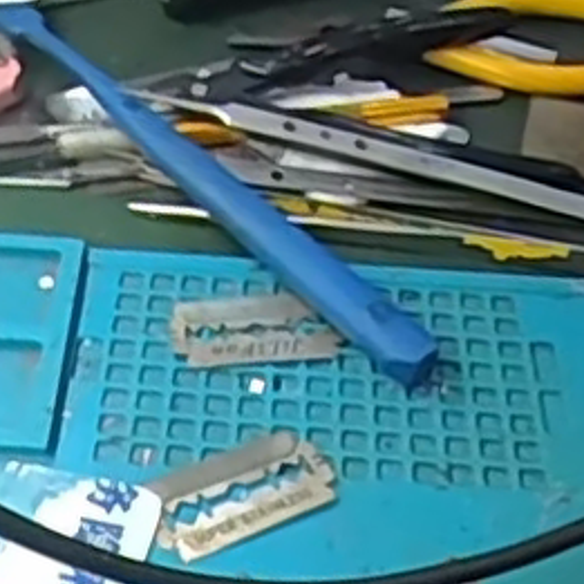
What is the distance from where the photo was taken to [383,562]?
26.5cm

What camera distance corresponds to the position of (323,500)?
0.900ft

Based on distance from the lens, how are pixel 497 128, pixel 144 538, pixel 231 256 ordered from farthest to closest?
1. pixel 497 128
2. pixel 231 256
3. pixel 144 538

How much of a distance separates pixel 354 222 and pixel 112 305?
7.1 centimetres

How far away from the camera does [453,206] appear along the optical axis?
0.349 m

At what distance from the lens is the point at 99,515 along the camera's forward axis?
26.6cm

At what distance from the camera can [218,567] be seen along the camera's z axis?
0.262 meters

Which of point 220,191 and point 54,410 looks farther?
point 220,191

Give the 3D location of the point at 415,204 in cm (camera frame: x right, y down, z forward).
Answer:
(3.4, -2.4, 34.9)

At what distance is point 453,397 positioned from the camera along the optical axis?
30.1cm

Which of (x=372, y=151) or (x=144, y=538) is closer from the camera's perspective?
(x=144, y=538)

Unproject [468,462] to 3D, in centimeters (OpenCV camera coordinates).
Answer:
(4.0, 3.9, 28.7)

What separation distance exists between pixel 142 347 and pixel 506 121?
14.9 centimetres

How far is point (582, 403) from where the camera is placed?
0.303 metres

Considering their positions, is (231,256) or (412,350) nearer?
(412,350)

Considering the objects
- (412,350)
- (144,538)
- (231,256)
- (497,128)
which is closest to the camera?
(144,538)

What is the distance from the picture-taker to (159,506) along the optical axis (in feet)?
0.877

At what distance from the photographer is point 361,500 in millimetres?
276

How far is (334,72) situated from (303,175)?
4.9cm

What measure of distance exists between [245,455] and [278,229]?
2.59 inches

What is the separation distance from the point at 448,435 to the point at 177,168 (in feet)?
0.342

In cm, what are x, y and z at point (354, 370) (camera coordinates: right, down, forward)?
(1.5, 1.9, 30.4)

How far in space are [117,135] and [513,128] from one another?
12.4cm
